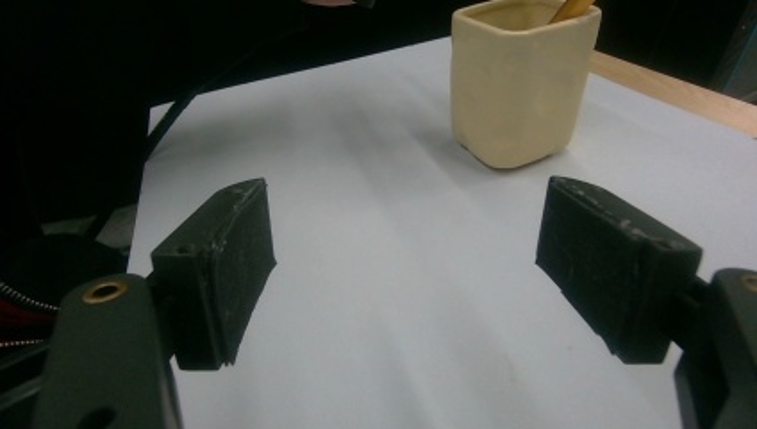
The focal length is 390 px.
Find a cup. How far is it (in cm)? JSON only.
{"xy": [518, 81], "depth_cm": 26.4}
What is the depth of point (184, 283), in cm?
7.1
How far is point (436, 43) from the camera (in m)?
0.579
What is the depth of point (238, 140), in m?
0.412
